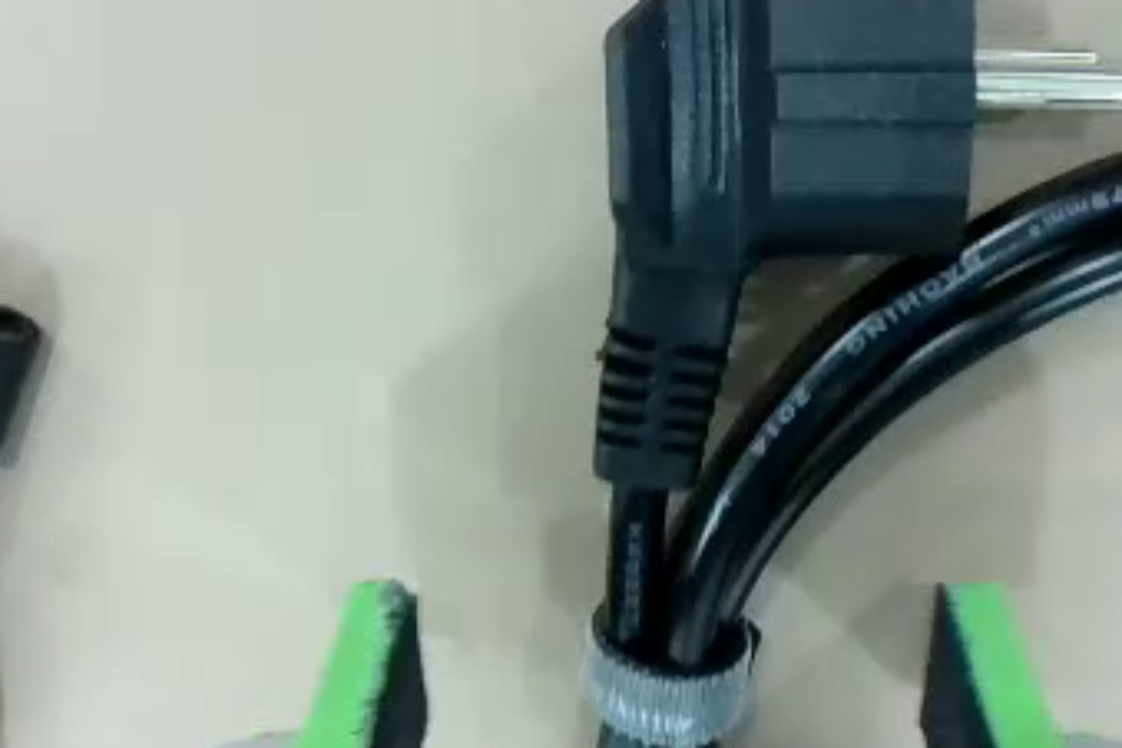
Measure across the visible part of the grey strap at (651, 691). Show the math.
Actual span ≈ 1.9 cm
Opposite edges: (590, 697), (748, 683)
Apparent span = √((748 - 590)² + (697 - 683)²) = 159 px
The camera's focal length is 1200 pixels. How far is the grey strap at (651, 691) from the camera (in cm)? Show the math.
Depth = focal length · actual span / apparent span = 1200 · 1.9 / 159 = 14.3 cm
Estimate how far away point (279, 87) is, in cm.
14.3
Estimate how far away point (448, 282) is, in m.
0.148
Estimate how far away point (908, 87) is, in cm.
10.2
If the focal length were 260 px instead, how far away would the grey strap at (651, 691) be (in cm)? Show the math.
Depth = focal length · actual span / apparent span = 260 · 1.9 / 159 = 3.1 cm
